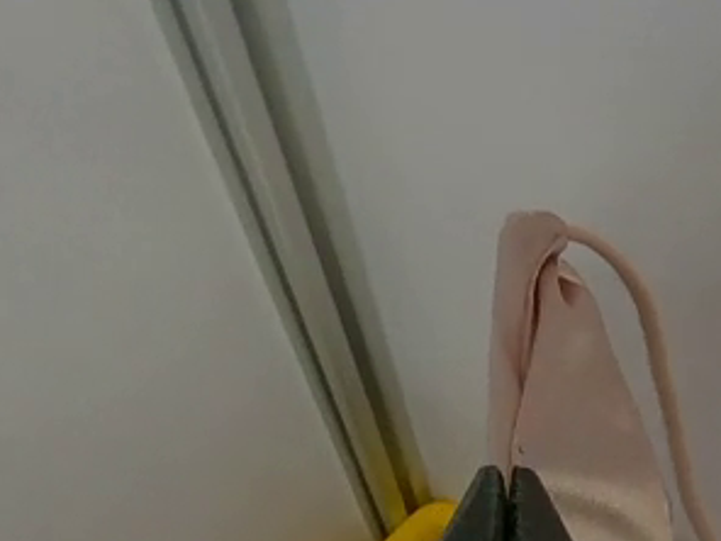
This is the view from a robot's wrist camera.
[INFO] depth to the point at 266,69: 12.5 in
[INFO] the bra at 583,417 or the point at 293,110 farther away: the point at 293,110
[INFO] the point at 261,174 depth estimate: 13.4 in
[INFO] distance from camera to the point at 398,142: 11.6 in
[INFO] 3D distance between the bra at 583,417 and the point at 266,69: 6.1 in
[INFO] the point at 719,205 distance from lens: 8.4 in
